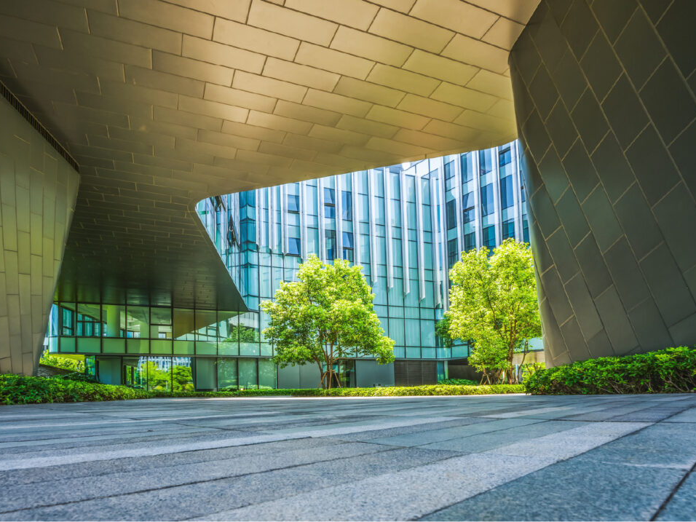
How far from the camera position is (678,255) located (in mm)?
8159

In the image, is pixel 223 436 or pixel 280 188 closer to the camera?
pixel 223 436

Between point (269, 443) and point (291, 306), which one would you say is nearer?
point (269, 443)

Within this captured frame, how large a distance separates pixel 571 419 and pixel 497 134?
1308cm

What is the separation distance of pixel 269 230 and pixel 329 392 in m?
17.0

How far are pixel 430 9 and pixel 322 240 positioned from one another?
32.7 m

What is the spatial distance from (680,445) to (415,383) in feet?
141

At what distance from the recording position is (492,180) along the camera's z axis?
4150 centimetres

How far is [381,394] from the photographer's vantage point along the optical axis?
23920 millimetres

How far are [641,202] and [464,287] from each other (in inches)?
692

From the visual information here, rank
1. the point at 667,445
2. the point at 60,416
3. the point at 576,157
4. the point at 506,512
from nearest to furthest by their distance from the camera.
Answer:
the point at 506,512
the point at 667,445
the point at 60,416
the point at 576,157

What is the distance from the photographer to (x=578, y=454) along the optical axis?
2537mm

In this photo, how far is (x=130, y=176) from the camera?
16771 millimetres

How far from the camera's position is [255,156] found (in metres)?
15.9

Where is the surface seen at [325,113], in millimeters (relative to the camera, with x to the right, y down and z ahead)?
(-650, -4159, 13737)

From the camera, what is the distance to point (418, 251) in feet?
151

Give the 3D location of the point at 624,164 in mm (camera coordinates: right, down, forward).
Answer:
(5173, -1800, 9141)

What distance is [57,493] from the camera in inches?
78.0

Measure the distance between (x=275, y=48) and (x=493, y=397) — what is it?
9.65 metres

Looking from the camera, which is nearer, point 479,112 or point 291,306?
point 479,112

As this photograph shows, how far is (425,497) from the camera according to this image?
178cm

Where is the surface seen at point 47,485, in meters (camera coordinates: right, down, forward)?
(-1.33, 0.99, 2.14)

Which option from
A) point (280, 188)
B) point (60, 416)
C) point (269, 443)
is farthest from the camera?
point (280, 188)
